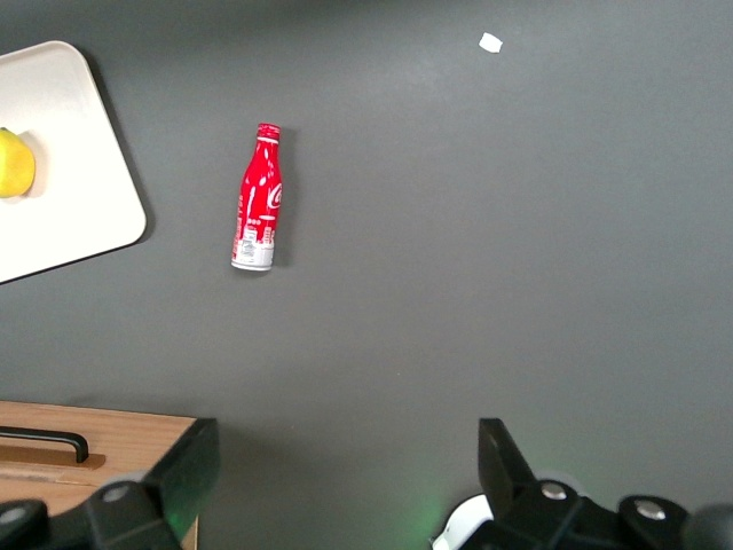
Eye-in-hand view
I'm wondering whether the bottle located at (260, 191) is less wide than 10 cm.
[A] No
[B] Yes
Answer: B
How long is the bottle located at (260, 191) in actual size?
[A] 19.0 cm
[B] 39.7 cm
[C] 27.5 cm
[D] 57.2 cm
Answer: A
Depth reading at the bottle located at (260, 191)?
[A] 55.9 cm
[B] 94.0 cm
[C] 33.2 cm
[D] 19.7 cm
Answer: A
